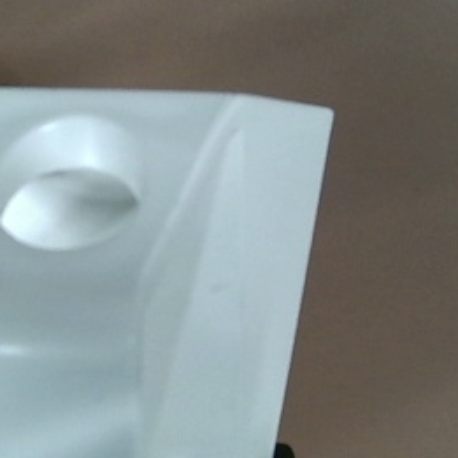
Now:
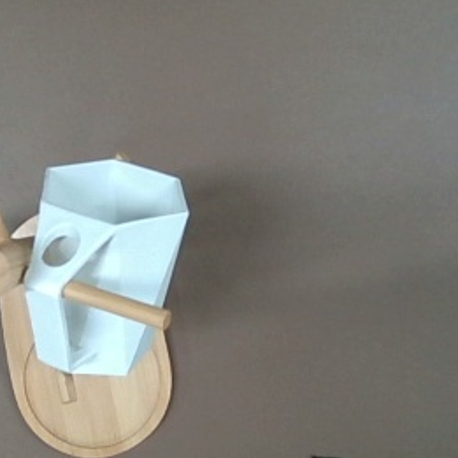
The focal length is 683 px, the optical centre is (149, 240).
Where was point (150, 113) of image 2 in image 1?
out of view
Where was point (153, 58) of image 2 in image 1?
out of view
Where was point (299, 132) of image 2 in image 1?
out of view
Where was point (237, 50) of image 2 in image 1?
out of view
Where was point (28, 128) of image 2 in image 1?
out of view
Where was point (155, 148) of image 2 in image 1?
out of view
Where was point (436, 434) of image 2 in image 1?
out of view
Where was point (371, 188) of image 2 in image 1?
out of view
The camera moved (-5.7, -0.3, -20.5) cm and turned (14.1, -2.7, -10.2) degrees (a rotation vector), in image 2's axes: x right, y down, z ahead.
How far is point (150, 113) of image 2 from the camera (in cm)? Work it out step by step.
In image 1: out of view, so can't triangulate
Estimated depth: about 58.7 cm
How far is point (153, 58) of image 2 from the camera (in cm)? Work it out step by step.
In image 1: out of view, so can't triangulate
Estimated depth: about 58.5 cm
